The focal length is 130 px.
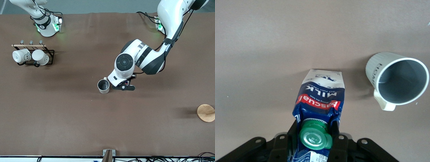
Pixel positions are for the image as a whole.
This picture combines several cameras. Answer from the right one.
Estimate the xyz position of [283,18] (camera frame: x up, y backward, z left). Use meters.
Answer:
(0.140, -0.283, 0.088)

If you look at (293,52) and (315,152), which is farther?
(293,52)

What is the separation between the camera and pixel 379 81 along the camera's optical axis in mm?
310

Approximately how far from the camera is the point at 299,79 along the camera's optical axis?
0.329m

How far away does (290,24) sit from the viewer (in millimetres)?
286

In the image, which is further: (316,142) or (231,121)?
(231,121)

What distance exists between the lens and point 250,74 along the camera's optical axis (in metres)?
0.335

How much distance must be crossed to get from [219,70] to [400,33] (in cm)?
44.7

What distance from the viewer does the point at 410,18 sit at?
26.4cm

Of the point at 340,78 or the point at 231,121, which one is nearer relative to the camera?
the point at 340,78

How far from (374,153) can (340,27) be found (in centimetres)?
25.2

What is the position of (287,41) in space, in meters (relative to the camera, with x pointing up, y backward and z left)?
(0.094, -0.299, 0.084)

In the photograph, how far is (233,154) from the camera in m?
0.093

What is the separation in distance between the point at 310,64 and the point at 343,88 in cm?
14.0

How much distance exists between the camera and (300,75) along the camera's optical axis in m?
0.325

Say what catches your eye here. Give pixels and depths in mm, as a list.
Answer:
- green cap (315,135): 134 mm
- cup (398,81): 281 mm
- blue-and-white milk (321,97): 167 mm

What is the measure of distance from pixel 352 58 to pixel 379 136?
0.240 metres

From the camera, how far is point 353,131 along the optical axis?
0.370 m
